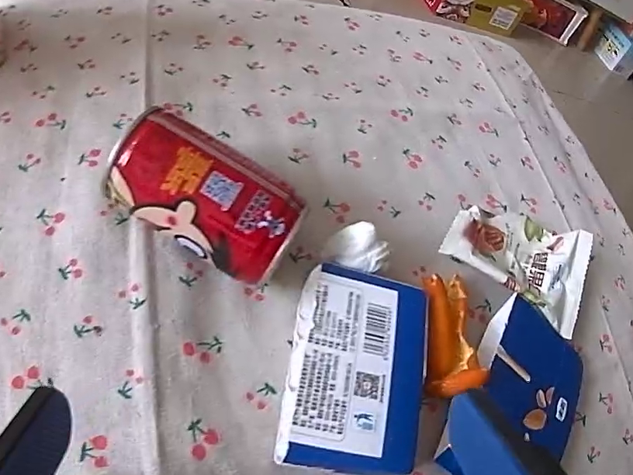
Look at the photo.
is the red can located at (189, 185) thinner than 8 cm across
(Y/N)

Y

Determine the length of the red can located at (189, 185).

8.4 cm

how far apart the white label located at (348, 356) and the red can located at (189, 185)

9.8 cm

